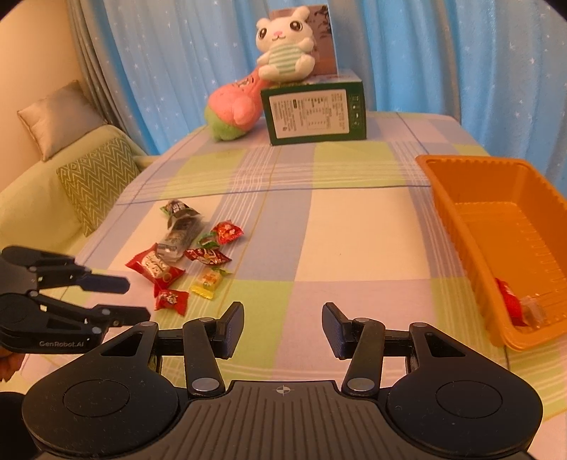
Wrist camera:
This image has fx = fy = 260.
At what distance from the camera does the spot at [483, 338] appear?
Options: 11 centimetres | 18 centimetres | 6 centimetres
18 centimetres
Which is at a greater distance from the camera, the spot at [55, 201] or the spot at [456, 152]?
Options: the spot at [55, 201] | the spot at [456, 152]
the spot at [55, 201]
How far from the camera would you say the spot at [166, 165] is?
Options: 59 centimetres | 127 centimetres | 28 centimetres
59 centimetres
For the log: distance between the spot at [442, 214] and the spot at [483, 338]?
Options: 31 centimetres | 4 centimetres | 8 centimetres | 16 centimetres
16 centimetres
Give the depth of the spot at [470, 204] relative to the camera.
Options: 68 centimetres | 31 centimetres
31 centimetres
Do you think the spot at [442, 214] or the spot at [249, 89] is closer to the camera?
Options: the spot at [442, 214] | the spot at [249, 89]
the spot at [442, 214]
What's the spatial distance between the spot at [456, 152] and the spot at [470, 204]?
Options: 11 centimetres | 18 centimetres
18 centimetres
